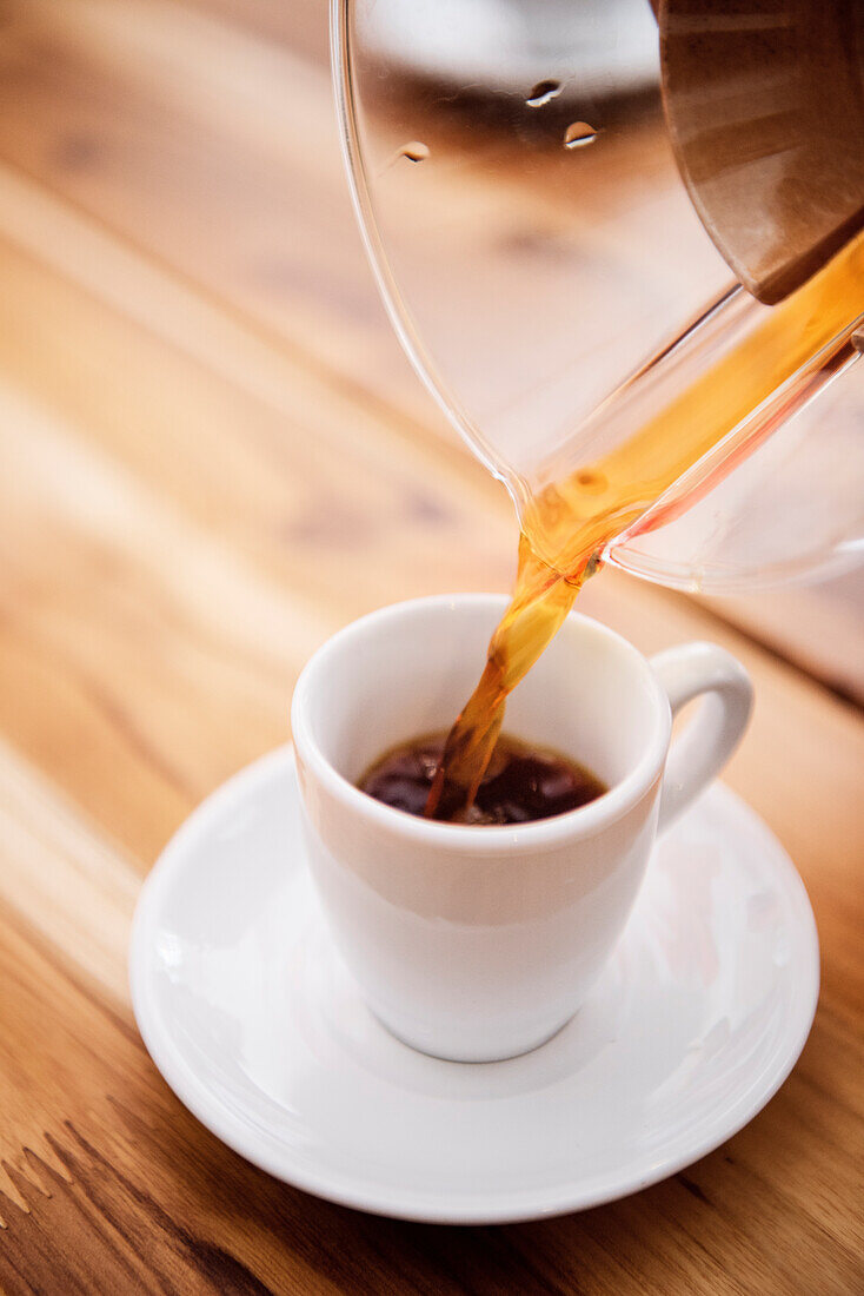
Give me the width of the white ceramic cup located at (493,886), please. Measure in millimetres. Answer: 65 millimetres
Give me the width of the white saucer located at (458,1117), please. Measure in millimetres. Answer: 114 millimetres
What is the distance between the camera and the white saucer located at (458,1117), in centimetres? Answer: 31.5 centimetres
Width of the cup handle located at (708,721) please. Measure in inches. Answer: 0.5 inches
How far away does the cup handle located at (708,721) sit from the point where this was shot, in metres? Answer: 0.340 metres
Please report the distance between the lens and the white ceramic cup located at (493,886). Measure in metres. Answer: 0.296 metres
